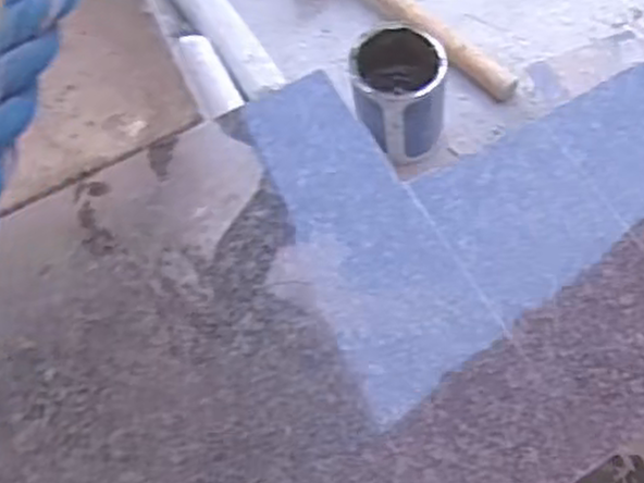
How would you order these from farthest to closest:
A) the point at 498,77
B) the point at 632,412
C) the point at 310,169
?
the point at 498,77
the point at 310,169
the point at 632,412

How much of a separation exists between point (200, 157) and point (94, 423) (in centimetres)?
14.1

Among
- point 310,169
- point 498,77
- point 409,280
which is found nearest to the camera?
point 409,280

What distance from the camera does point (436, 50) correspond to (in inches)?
32.65

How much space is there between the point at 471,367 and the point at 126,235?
0.601ft

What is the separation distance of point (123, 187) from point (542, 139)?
0.711ft

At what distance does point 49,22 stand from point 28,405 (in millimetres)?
182

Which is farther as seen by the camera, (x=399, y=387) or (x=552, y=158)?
(x=552, y=158)

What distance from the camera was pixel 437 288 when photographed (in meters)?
0.37

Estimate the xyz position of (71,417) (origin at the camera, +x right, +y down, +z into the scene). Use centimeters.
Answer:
(-10.7, 7.8, 37.3)

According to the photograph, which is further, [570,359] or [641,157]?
[641,157]

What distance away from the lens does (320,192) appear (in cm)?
40.8

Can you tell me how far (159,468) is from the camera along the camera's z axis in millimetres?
354

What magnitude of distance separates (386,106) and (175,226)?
1.532 feet

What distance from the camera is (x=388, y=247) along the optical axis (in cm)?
38.5

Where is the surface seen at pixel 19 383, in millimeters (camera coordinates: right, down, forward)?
(-132, 64, 385)

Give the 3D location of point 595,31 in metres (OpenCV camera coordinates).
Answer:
(0.356, -0.275, 0.981)

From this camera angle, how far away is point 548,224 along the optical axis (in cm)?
37.6

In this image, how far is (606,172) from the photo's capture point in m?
0.38

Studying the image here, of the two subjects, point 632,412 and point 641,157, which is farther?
point 641,157

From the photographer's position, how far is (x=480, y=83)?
0.94m

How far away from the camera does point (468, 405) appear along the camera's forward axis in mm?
342

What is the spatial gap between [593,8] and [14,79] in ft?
2.98
